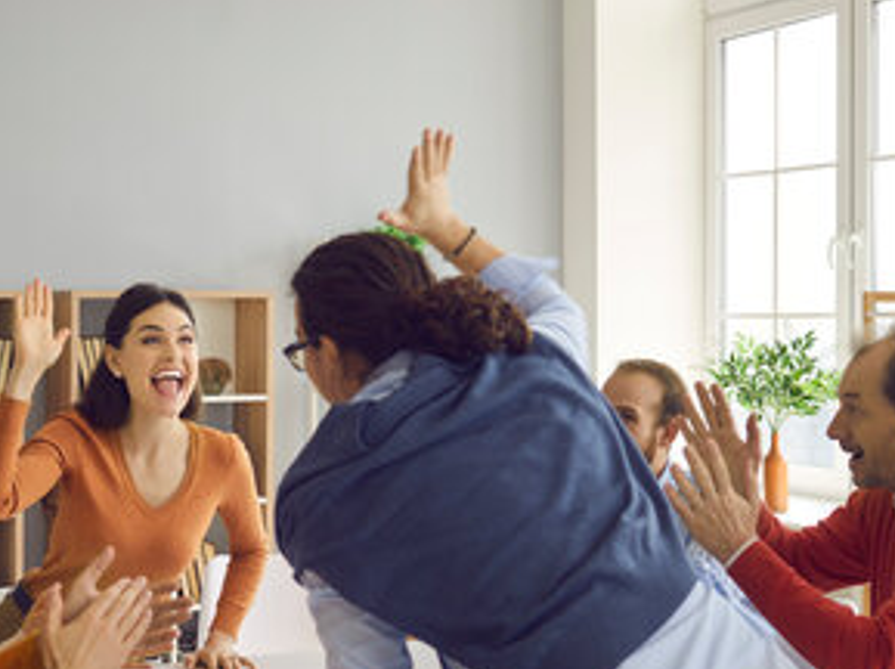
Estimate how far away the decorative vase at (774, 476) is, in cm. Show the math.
Endpoints: (776, 429), (776, 512)
Real span ≈ 28.1 cm
Apparent span = 512 - 429 = 83 px
Focal length ≈ 1660 px
Distance from the camera = focal length * real span / apparent span = 1660 * 28.1 / 83 = 562.0 cm
